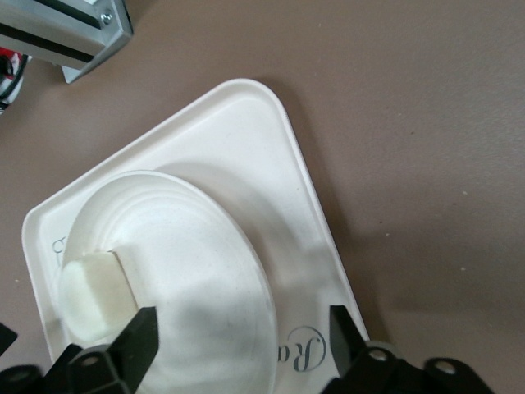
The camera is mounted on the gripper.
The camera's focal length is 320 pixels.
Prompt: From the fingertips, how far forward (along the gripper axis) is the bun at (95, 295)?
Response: I'd say 60mm.

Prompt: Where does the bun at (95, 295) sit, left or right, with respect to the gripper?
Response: I'm going with left.

